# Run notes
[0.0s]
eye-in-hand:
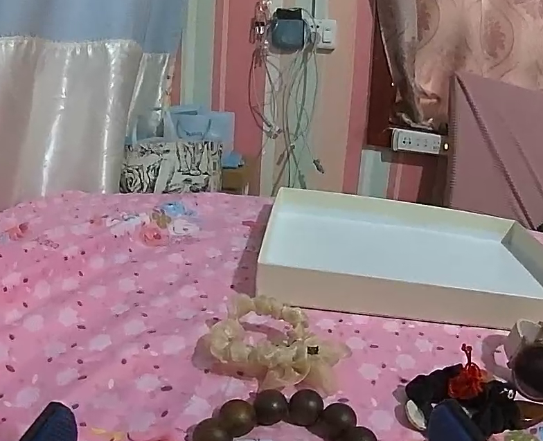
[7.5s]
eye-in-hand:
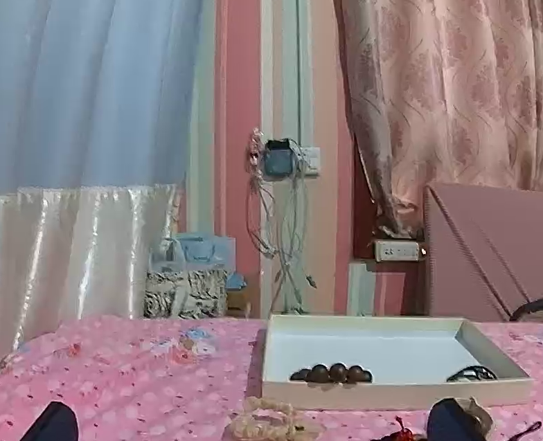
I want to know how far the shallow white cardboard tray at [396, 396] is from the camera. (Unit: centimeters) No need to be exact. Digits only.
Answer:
42
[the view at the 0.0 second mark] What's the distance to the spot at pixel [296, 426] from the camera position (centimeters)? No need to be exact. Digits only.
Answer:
21
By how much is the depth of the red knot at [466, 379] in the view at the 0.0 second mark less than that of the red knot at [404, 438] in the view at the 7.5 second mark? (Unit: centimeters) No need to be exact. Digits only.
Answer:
11
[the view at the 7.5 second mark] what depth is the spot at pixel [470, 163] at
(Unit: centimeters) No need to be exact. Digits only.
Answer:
136
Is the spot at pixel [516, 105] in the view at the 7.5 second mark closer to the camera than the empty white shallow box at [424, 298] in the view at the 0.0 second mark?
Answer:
no
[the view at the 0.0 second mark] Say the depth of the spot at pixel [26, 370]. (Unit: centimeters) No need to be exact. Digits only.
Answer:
22
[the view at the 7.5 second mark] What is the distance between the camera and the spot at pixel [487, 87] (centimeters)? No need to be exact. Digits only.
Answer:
128
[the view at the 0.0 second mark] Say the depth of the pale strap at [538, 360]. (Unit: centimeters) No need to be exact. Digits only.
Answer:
24
